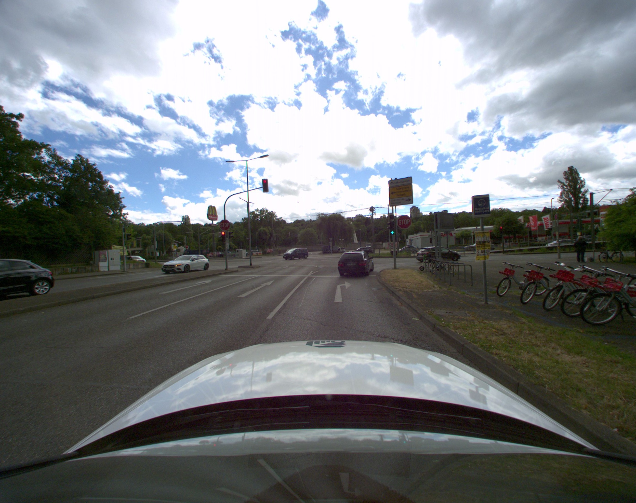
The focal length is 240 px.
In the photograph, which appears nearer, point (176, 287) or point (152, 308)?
point (152, 308)

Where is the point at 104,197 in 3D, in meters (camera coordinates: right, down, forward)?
(-20.48, -4.91, 22.38)

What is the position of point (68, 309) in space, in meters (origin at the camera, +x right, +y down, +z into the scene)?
(-6.93, 1.61, 6.51)

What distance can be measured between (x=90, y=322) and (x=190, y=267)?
15.5 m

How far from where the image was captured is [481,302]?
6.80 meters

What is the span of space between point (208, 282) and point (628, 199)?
28309 mm

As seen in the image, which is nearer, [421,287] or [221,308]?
[221,308]

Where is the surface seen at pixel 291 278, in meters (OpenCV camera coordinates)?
(-1.82, 1.64, 13.93)

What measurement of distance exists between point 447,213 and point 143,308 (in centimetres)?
1726

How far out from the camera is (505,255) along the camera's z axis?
27.0 metres

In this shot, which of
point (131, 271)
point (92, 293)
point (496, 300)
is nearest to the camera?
point (496, 300)

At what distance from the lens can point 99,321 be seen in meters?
5.26

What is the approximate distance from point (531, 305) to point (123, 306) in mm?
11098

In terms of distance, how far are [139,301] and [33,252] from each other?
16642 millimetres

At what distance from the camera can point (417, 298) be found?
756cm

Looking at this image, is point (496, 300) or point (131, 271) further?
point (131, 271)

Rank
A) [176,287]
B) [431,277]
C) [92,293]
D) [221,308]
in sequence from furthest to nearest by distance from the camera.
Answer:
[431,277] > [176,287] > [92,293] > [221,308]

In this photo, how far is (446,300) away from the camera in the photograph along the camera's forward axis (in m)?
7.11

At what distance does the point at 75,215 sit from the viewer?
21.1 m

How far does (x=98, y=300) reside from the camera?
7763 mm

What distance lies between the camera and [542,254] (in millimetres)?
26103

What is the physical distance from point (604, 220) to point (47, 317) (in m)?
28.8

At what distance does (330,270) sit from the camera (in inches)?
714
